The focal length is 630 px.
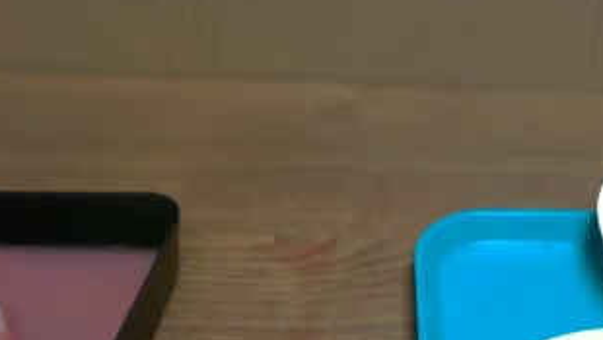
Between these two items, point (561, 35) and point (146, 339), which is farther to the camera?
point (561, 35)

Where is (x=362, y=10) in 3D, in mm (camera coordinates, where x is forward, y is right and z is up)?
(586, 58, 148)

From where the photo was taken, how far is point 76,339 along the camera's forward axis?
33.6cm

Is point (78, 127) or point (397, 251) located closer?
point (397, 251)

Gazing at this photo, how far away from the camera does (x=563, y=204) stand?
415 mm

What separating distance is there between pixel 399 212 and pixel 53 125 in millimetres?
312

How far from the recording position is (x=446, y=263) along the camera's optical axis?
1.209ft

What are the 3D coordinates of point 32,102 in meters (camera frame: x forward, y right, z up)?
(0.605, -0.236, 0.061)

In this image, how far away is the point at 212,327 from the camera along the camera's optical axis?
34.2 cm

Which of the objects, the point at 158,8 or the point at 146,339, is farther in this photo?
the point at 158,8

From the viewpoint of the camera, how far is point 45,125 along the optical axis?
0.564 metres

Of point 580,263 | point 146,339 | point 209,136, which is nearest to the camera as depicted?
point 146,339

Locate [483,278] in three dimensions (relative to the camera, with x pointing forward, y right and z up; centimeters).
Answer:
(35.3, 10.5, -6.3)

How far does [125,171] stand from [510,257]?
0.284m

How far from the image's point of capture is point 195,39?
24.87 inches

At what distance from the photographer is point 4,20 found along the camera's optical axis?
2.162 feet

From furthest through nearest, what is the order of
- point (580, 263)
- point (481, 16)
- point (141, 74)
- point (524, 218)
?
1. point (141, 74)
2. point (481, 16)
3. point (524, 218)
4. point (580, 263)

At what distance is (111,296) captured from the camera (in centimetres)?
36.1

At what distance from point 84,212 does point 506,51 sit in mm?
396

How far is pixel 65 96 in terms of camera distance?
2.019 ft

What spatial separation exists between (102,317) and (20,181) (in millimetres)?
182

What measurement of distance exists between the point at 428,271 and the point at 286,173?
15.0 cm

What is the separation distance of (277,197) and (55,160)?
0.591ft
